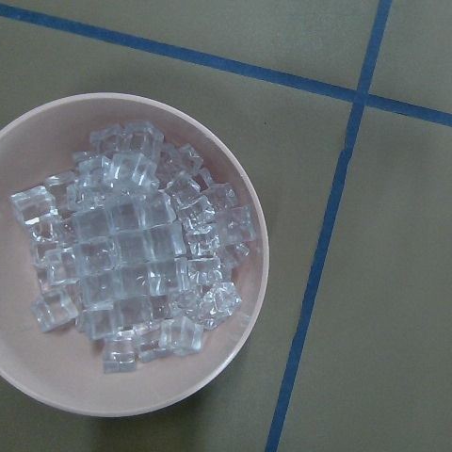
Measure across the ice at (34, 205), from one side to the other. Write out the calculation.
Real size ≈ 2.2 cm
Edge pixels: (29, 190), (39, 219)
Size in pixels = √((39 - 29)² + (219 - 190)²) = 31 px
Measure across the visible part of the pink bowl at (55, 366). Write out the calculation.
Real size ≈ 19.9 cm
Edge pixels: (119, 94), (119, 415)
Size in pixels = 415 - 94 = 321 px
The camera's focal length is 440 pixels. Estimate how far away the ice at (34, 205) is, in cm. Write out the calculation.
Distance from the camera = focal length · real size / size in pixels = 440 · 2.2 / 31 = 31.2 cm
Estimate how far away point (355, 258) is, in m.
0.364
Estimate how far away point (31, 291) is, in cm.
32.3
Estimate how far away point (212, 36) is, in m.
0.358
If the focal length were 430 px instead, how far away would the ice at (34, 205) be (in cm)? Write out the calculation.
Distance from the camera = focal length · real size / size in pixels = 430 · 2.2 / 31 = 30.5 cm
